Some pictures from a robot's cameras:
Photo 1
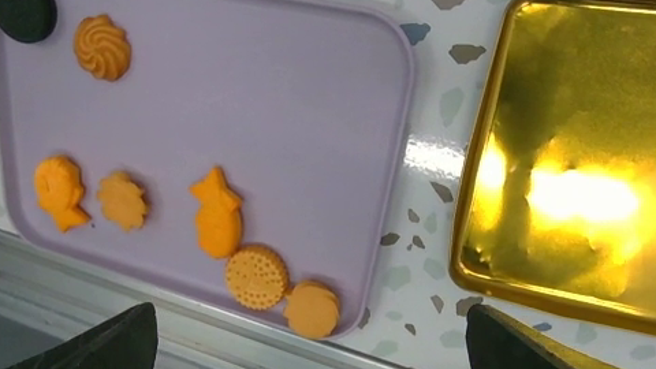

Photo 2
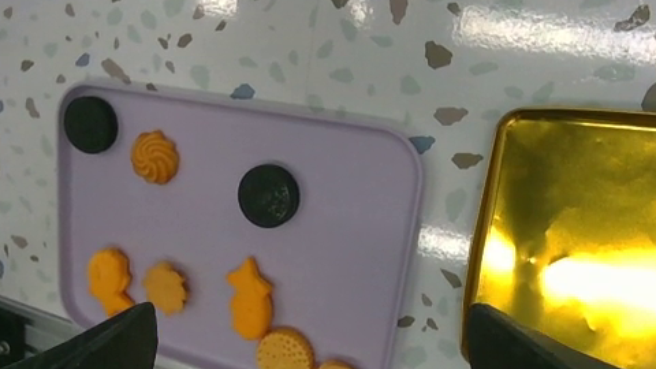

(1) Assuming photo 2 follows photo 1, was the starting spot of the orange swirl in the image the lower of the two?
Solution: no
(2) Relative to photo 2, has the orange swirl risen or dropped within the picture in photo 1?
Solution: risen
